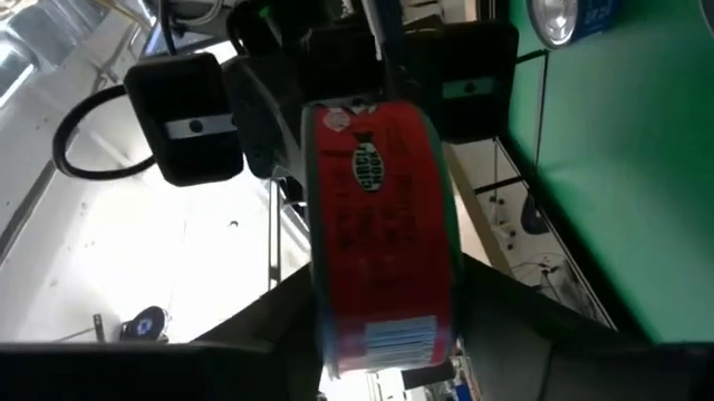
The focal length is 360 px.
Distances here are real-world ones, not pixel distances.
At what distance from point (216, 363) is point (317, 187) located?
5.2 cm

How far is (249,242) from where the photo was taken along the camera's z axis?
11.415 feet

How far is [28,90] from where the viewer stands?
2.269 metres

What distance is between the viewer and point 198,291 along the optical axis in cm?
315.2

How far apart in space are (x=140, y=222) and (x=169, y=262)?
433 mm

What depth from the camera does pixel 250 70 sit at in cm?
15.0

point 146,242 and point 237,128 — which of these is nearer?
point 237,128

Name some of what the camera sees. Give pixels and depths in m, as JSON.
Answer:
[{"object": "red can", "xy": [379, 223], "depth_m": 0.083}]

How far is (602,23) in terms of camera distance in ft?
0.876

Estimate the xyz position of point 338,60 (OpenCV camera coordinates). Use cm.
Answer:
(-1.1, -7.0, 17.6)

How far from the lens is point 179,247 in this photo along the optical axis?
3280mm

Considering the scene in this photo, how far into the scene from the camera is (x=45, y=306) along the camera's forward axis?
200.2 centimetres

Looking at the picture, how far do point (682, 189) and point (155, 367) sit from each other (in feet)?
1.104

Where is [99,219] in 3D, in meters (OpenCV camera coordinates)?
(-1.834, 0.114, 2.520)

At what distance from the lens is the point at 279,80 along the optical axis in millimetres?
146

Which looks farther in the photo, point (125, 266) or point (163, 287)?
point (163, 287)

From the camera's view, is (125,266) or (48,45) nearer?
(48,45)

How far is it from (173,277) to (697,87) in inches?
137.50
